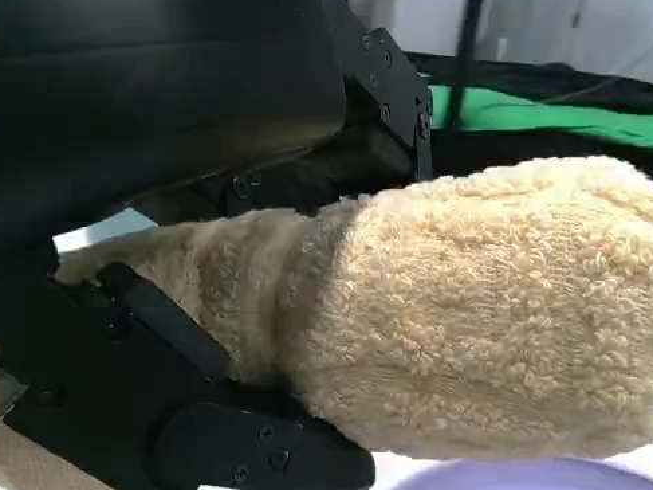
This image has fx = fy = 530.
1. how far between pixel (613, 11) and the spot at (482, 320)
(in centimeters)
190.7 centimeters
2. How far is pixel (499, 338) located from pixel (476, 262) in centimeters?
1.4 centimeters
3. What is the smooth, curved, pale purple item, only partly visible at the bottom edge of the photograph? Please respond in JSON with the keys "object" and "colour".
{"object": "rounded item, possibly a plate or bowl", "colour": "pale purple"}
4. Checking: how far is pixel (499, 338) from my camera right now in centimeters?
8.9 centimeters
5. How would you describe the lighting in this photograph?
Bright and uneven, with strong shadows.
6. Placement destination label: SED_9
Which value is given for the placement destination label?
The placement destination label is SED_9.
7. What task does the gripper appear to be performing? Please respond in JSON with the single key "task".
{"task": "gripping and holding a fabric item"}
